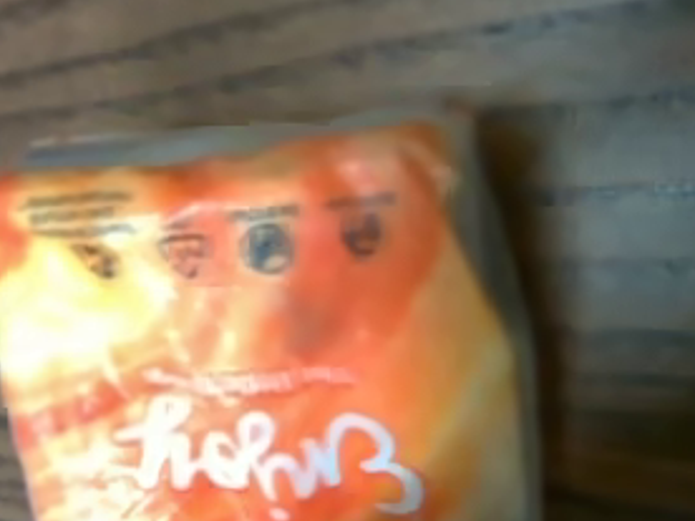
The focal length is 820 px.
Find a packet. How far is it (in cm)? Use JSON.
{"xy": [240, 285], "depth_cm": 7.9}
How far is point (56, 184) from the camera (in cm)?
8.2
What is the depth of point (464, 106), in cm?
9.3
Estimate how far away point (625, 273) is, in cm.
9.1
